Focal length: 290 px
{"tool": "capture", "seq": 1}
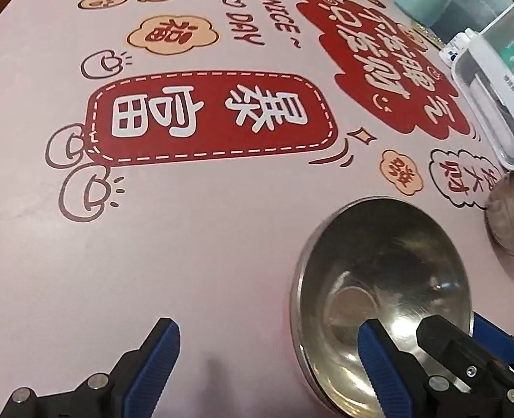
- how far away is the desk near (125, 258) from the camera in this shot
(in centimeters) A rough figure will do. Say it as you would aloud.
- sixteen centimetres
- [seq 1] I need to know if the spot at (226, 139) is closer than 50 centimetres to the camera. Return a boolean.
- true
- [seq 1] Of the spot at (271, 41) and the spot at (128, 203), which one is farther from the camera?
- the spot at (271, 41)
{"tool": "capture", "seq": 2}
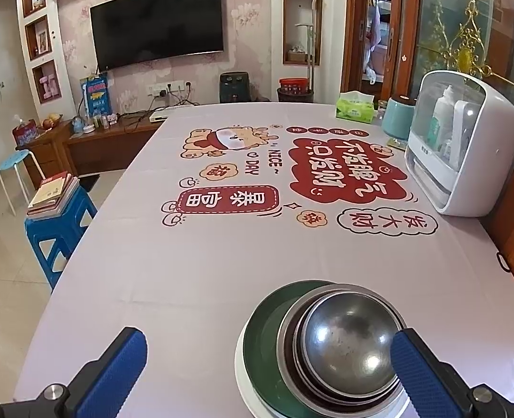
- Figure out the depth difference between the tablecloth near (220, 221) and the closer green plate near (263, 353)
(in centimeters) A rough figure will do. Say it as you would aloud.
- twenty-five centimetres
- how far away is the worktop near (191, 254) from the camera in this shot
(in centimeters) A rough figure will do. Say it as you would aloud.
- forty-eight centimetres
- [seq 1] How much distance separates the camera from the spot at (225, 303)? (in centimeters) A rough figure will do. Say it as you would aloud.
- seventeen centimetres
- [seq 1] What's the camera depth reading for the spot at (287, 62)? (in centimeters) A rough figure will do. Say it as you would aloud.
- twenty-seven centimetres
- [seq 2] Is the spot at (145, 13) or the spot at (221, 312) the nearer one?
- the spot at (221, 312)
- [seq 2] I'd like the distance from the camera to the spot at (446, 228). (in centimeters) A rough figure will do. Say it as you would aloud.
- fifty-one centimetres
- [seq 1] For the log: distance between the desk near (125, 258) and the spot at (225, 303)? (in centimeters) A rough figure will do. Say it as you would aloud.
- seven centimetres
